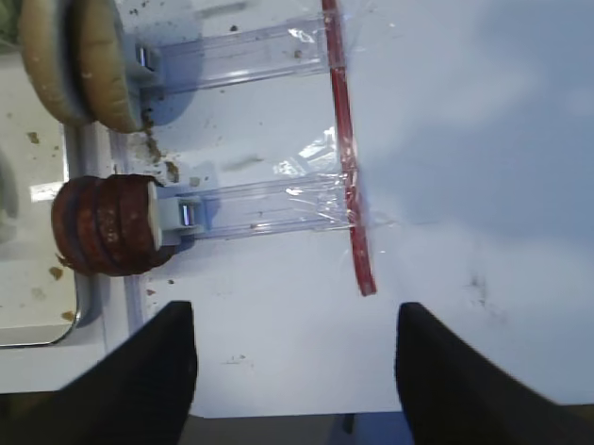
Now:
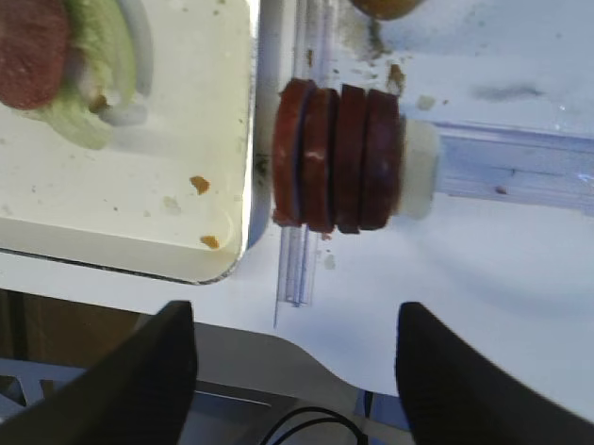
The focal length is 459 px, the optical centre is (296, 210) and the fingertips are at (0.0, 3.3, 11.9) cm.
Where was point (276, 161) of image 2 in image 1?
[57, 230]
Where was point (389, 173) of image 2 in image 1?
[139, 220]
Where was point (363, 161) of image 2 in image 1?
[118, 215]
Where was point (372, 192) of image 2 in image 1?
[129, 234]
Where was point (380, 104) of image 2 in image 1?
[134, 179]
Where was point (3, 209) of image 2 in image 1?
out of view
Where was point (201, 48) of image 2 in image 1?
[46, 179]
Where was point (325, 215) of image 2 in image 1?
[103, 257]
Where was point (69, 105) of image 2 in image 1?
out of view
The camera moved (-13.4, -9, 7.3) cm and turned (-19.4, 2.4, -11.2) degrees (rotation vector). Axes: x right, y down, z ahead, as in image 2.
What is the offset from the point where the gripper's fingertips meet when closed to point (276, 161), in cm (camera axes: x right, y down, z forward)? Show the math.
Same point in image 1: (57, 230)
Lens distortion: small
Without the rotation = (57, 230) rotated by (19.4, -2.4, 11.2) degrees = (33, 15)
Parallax in x = 33 - 276 = -243 px
Pixels from centre = 33 - 296 = -263 px
Depth = (focal length × move right - pixels from centre × move ahead) / parallax = (459 × (-13.4) - (-263) × 7.3) / (-243) = (-6150.6 - (-1919.9)) / (-243) = -4230.7 / (-243) = 17.4 cm
Right of the camera = (x - centre x) × depth / focal length = (276 - 296) × 17.4 / 459 = -0.8 cm
Down from the camera = (y - centre y) × depth / focal length = (161 - 210) × 17.4 / 459 = -1.9 cm
From the fingertips = (right, down, depth) - fingertips = (-0.8, -1.9, 17.4) - (0.0, 3.3, 11.9) = (-0.8, -5.2, 5.5) cm
Between the fingers? no
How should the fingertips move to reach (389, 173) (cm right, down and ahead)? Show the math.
Same point in image 1: (139, 220)
Lens distortion: small
Without the rotation = (139, 220) rotated by (19.4, -2.4, 11.2) degrees = (123, 23)
Parallax in x = 123 - 389 = -266 px
Pixels from centre = 123 - 296 = -173 px
Depth = (focal length × move right - pixels from centre × move ahead) / parallax = (459 × (-13.4) - (-173) × 7.3) / (-266) = (-6150.6 - (-1262.9)) / (-266) = -4887.7 / (-266) = 18.4 cm
Right of the camera = (x - centre x) × depth / focal length = (389 - 296) × 18.4 / 459 = 3.7 cm
Down from the camera = (y - centre y) × depth / focal length = (173 - 210) × 18.4 / 459 = -1.5 cm
From the fingertips = (right, down, depth) - fingertips = (3.7, -1.5, 18.4) - (0.0, 3.3, 11.9) = (3.7, -4.8, 6.5) cm
Between the fingers? no
